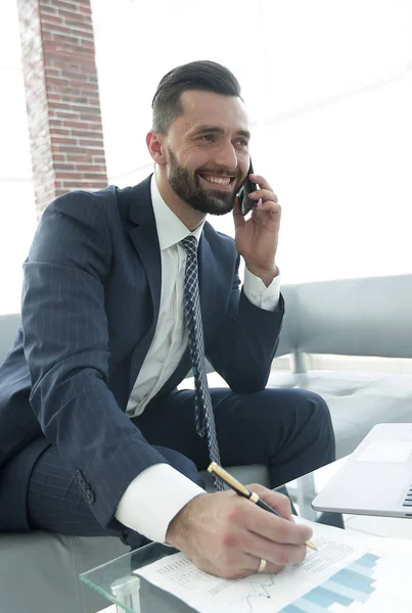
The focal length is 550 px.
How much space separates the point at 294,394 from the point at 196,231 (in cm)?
51

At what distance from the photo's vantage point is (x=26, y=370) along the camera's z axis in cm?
123

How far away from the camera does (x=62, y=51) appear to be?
415cm

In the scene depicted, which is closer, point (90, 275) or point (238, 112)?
point (90, 275)

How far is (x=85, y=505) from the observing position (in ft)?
3.42

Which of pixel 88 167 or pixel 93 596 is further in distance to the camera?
pixel 88 167

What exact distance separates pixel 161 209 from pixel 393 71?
371cm

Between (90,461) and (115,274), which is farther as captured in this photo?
(115,274)

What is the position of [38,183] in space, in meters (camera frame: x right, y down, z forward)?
(-1.34, -0.99, 4.44)

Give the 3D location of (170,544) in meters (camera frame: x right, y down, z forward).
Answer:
(-0.05, 0.33, 0.76)

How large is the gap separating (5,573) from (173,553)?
52 cm

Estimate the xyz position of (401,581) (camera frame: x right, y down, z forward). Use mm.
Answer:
(226, 319, 642)

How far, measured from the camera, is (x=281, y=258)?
216 inches

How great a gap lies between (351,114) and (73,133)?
233 cm

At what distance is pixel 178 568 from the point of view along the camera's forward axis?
0.72m

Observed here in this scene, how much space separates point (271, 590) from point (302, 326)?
217 centimetres

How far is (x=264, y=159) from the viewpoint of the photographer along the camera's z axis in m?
5.60

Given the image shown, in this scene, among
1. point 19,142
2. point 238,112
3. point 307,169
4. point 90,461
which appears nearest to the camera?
point 90,461

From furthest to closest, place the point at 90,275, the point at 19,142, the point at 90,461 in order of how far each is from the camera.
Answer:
the point at 19,142 → the point at 90,275 → the point at 90,461

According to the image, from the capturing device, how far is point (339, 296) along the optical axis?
8.57ft

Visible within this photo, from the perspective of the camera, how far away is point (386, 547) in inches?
29.0

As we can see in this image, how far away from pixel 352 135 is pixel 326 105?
1.41 ft

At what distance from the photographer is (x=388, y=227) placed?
4535 mm
